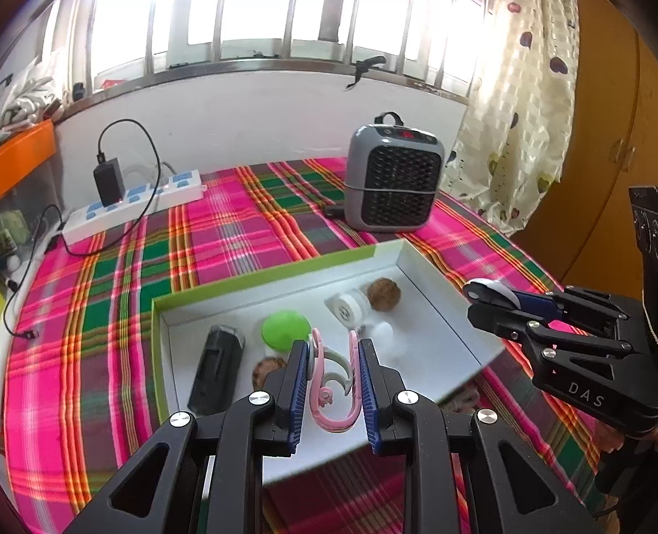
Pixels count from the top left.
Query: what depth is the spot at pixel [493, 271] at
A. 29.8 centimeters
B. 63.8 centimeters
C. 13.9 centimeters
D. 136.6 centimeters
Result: A
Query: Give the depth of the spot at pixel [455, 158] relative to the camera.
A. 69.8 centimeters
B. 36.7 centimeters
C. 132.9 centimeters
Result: A
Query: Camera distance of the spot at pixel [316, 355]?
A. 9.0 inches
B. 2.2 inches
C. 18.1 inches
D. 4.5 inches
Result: D
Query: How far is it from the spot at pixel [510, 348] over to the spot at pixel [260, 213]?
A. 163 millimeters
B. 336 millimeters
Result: B
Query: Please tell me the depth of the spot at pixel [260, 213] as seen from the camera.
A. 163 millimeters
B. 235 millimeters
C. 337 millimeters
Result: C
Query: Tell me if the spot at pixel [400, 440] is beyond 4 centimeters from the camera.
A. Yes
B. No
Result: A
